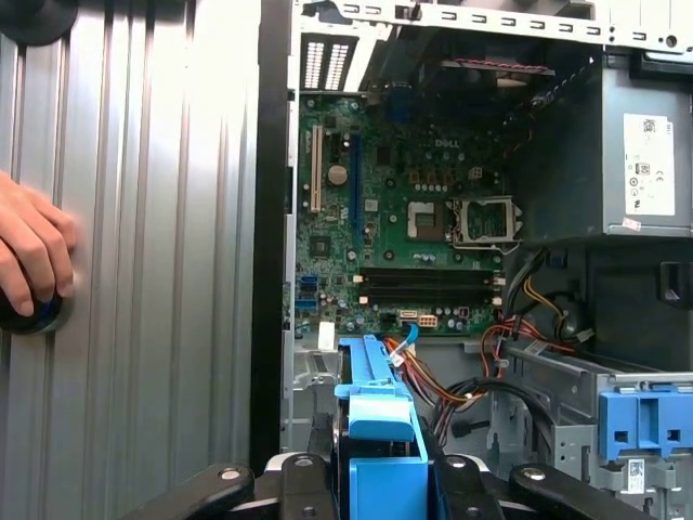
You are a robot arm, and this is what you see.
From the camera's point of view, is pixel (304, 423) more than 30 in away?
no
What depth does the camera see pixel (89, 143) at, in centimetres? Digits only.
42.6
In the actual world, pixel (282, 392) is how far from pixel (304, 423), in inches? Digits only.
7.3
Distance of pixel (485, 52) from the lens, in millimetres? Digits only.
313
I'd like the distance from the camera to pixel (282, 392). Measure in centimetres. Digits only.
27.6
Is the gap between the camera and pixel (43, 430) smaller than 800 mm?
yes
